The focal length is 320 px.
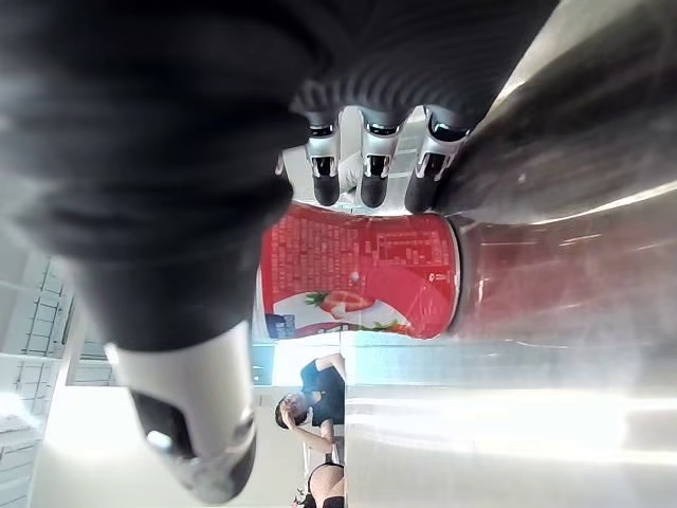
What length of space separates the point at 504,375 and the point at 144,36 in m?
0.13

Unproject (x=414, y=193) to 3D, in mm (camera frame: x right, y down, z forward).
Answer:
(41, -35, 155)

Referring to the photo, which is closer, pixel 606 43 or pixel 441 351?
pixel 606 43

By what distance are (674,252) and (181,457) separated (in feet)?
0.38

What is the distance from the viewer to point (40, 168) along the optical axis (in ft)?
0.14

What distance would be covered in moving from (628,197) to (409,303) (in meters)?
0.07

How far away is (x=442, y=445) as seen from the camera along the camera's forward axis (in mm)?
146

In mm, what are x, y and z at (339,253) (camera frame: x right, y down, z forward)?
(3, -5, 117)

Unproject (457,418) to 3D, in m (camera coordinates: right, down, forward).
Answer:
(0.055, 0.065, 0.137)

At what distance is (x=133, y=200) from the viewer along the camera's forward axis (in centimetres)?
4.6

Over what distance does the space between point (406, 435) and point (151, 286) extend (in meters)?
0.17

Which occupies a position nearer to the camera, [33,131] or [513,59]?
[33,131]

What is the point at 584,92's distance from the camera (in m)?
0.09

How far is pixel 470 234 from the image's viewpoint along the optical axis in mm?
129

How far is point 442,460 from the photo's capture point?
146mm

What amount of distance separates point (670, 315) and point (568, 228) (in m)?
0.03

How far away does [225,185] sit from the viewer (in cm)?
5.1

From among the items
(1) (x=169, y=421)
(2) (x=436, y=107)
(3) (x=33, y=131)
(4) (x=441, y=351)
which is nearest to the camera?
(3) (x=33, y=131)

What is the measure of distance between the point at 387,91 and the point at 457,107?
0.081 feet

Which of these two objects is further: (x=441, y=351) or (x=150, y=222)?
(x=441, y=351)

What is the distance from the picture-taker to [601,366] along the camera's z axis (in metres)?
0.08

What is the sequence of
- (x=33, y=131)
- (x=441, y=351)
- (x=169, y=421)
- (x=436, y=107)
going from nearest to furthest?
1. (x=33, y=131)
2. (x=169, y=421)
3. (x=436, y=107)
4. (x=441, y=351)

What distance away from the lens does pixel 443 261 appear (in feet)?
0.39
